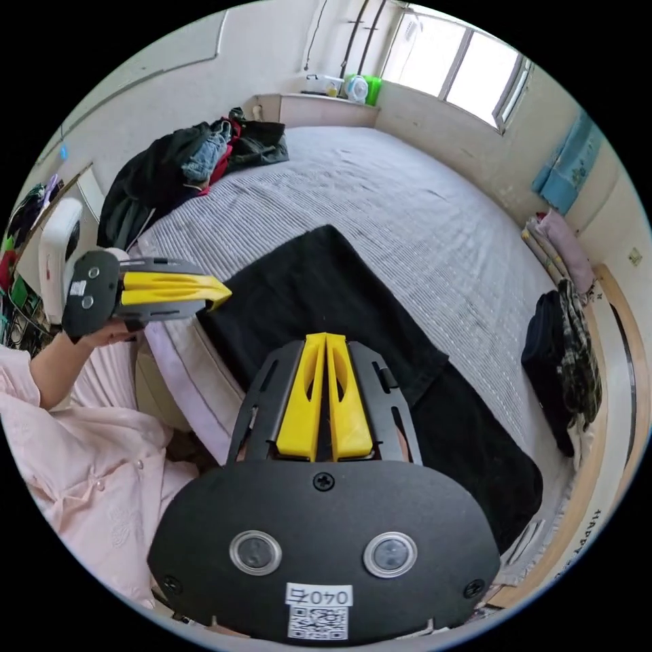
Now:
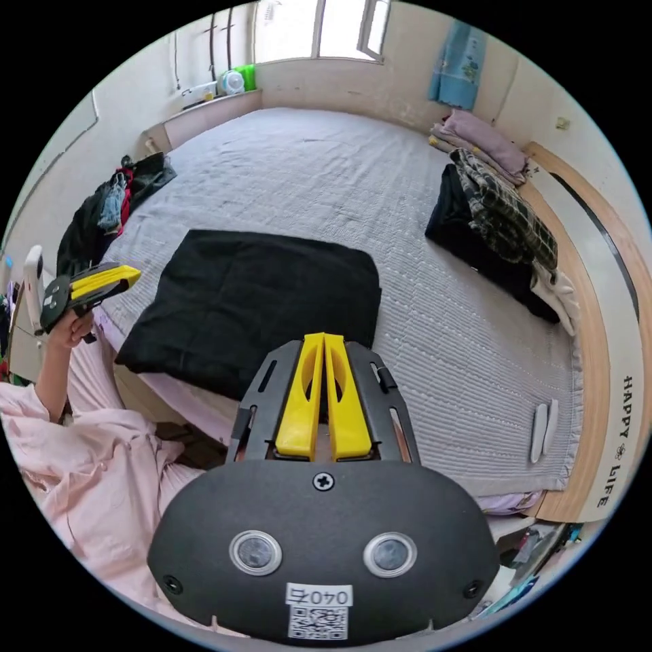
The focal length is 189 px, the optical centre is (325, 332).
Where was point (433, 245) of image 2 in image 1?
[524, 375]
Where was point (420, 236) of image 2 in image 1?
[518, 362]
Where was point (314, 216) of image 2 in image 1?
[452, 305]
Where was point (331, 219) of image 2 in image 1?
[465, 316]
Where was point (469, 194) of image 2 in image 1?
[568, 342]
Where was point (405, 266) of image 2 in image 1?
[506, 396]
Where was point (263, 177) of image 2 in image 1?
[399, 221]
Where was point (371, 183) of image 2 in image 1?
[491, 280]
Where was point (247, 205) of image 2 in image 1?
[387, 254]
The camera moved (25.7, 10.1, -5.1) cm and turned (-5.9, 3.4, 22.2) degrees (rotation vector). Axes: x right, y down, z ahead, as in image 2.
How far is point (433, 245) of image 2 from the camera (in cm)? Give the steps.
Same point in image 1: (524, 375)
Lens distortion: too large to triangulate
Depth by eye ≈ 44.4 cm
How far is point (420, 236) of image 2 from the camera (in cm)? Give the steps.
Same point in image 1: (518, 362)
Lens distortion: too large to triangulate
Depth by eye ≈ 45.1 cm
